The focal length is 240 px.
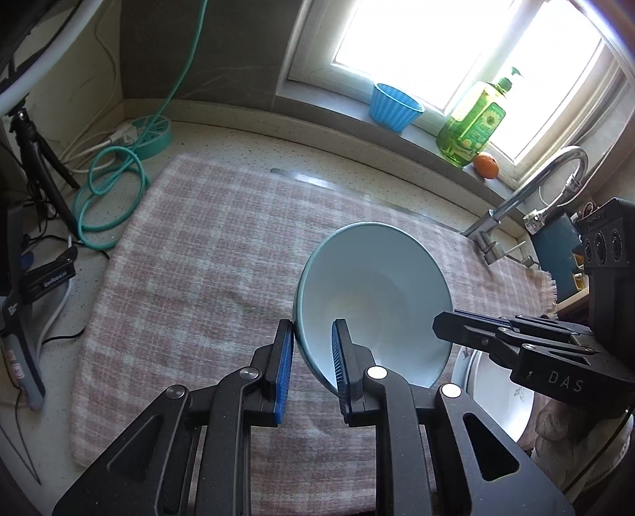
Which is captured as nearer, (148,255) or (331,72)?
(148,255)

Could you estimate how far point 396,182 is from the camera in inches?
18.57

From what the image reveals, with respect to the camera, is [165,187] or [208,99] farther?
[208,99]

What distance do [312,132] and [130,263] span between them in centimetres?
37.7

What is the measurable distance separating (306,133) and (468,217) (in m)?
0.432

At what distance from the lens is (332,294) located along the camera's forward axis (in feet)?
0.475

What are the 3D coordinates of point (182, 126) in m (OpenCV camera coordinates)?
(-0.261, -0.275, 0.382)

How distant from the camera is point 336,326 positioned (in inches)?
4.35

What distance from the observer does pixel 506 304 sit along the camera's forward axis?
369mm

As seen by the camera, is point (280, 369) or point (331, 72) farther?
point (331, 72)

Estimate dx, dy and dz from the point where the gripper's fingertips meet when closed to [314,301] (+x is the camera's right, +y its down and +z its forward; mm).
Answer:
(1, -14, 3)

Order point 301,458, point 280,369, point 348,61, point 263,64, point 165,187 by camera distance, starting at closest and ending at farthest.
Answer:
point 280,369 < point 301,458 < point 165,187 < point 263,64 < point 348,61

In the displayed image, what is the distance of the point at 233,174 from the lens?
12.36 inches

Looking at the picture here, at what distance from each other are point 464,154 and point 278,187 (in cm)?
41.7

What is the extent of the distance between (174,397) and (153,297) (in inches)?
7.45

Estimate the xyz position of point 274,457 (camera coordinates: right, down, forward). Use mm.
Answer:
(-37, 182, 173)

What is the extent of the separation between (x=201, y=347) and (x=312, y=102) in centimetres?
43.2

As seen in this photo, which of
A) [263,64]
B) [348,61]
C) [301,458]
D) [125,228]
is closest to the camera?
[301,458]

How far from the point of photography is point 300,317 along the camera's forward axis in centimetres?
11.2

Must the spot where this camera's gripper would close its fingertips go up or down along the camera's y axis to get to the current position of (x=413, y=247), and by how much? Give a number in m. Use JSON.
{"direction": "up", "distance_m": 0.046}

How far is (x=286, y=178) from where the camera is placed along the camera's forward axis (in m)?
0.339

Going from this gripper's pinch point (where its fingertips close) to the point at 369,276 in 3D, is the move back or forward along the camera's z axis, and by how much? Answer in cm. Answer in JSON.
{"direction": "forward", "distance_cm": 2.8}

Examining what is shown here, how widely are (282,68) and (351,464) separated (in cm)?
56.3

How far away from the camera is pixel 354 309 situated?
0.506ft

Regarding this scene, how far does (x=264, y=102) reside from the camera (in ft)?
1.226

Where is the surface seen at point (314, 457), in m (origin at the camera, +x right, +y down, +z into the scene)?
(0.001, 0.188, 0.183)

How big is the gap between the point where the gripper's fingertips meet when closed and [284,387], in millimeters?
54
